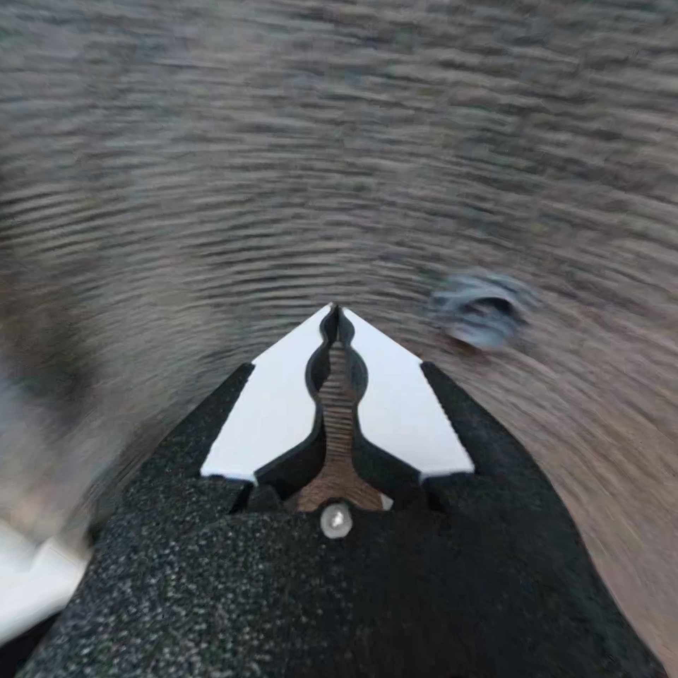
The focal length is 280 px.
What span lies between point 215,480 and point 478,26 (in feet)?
0.53

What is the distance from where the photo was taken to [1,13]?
5.37 inches

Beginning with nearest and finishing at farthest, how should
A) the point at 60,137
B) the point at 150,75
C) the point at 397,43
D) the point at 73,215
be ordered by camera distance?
the point at 397,43, the point at 150,75, the point at 60,137, the point at 73,215

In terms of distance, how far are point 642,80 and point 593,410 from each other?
144 mm

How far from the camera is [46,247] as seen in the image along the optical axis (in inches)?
8.76

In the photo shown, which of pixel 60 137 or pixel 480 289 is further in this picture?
pixel 60 137

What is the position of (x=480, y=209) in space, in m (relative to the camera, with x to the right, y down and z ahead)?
(0.062, -0.057, 0.126)

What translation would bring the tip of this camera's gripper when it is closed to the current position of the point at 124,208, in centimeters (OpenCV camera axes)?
(-13.5, -6.9, 2.7)

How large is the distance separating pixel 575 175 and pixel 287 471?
148 millimetres

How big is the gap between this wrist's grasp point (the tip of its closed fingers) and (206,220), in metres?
0.10

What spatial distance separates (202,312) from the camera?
0.694ft

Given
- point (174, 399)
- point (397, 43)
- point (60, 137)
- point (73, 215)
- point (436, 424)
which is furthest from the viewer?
point (174, 399)

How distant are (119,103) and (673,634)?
1.668 ft

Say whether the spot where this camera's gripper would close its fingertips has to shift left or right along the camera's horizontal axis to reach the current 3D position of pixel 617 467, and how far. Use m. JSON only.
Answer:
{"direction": "right", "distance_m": 0.164}

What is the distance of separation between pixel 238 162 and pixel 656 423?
0.25 metres

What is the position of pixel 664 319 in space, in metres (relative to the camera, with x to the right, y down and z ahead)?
(0.143, -0.009, 0.125)

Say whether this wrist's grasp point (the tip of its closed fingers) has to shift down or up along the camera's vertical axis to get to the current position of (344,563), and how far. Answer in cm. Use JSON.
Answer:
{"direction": "down", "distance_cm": 5.1}

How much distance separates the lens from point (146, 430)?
0.35 m

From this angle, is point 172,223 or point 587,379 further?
point 172,223

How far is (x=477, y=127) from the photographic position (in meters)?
0.11

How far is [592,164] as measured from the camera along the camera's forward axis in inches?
4.25

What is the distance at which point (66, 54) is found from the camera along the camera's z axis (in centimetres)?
13.9

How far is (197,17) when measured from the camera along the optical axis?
117 mm

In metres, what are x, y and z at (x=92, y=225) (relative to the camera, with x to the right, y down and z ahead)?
(-0.169, -0.078, 0.196)

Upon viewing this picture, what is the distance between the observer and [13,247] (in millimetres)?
235

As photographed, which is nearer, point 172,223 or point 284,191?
point 284,191

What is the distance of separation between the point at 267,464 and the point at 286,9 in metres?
0.16
